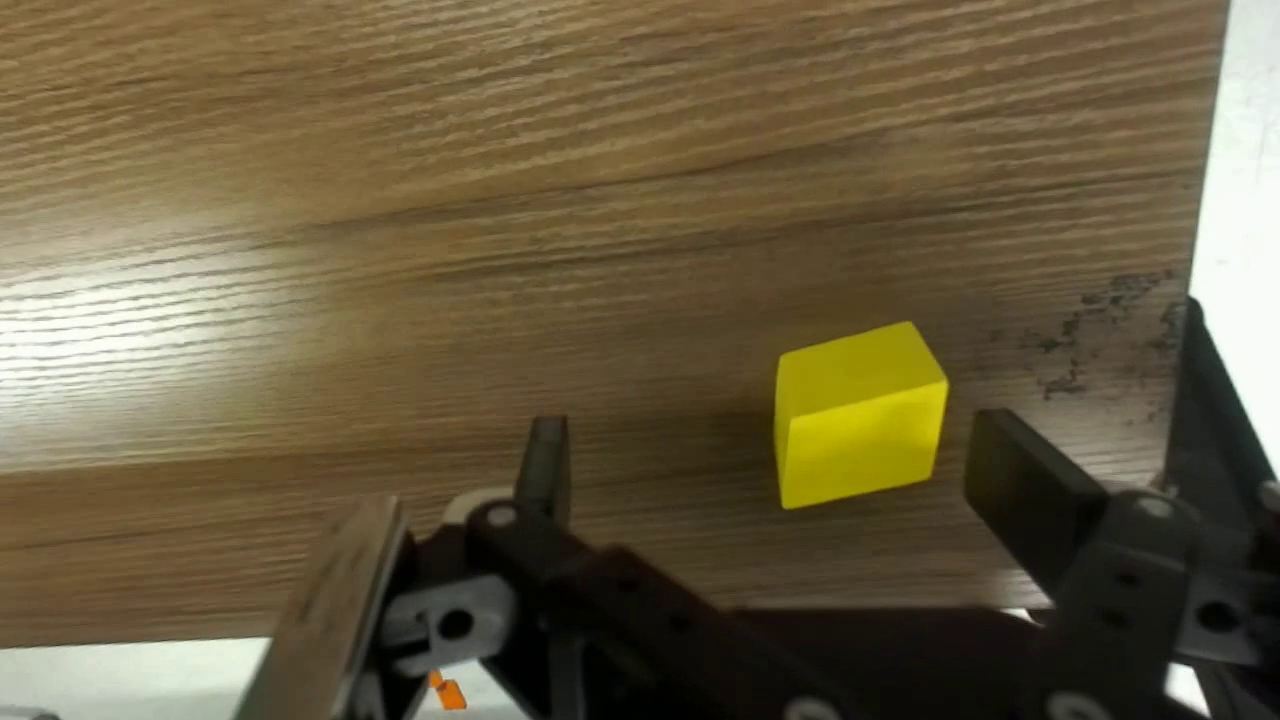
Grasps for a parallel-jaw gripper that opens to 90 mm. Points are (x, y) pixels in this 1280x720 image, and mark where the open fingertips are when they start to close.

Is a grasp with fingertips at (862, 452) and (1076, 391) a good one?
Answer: No

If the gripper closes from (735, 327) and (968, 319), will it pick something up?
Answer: No

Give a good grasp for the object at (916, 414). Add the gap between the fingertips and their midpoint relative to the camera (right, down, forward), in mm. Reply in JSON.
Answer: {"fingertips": [[745, 421], [965, 402]], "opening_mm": 73, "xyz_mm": [71, 17, 249]}

